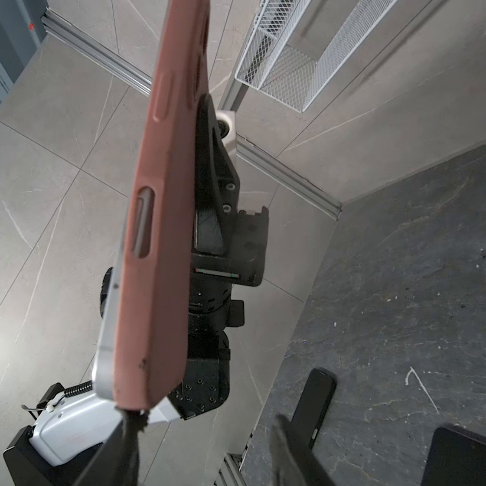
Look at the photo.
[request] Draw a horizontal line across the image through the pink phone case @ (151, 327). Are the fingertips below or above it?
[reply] The fingertips appear below the pink phone case @ (151, 327) in the image.
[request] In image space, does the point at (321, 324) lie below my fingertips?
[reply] No.
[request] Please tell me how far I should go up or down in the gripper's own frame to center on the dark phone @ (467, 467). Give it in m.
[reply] Move the gripper 0.230 meters down.
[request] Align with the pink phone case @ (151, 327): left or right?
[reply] Hmm, left.
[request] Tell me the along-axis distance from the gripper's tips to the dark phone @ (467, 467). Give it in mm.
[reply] About 117 millimeters, forward only.
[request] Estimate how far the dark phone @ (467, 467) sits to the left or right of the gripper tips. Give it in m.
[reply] It's 0.278 meters to the right.
